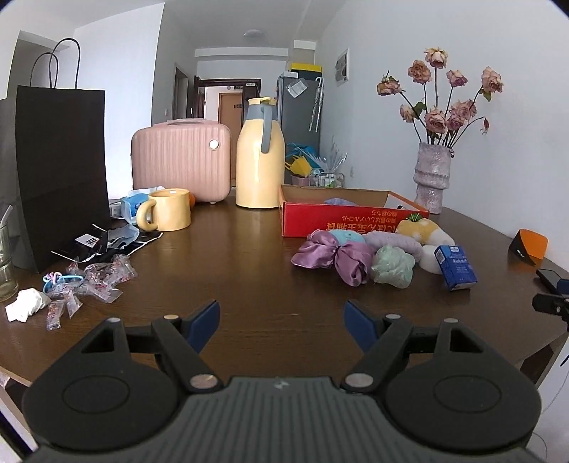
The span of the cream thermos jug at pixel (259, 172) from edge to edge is 5.2 in.
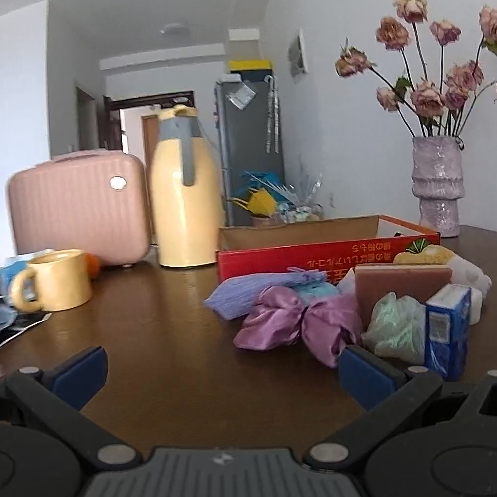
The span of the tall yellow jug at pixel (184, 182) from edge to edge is 5.4 in.
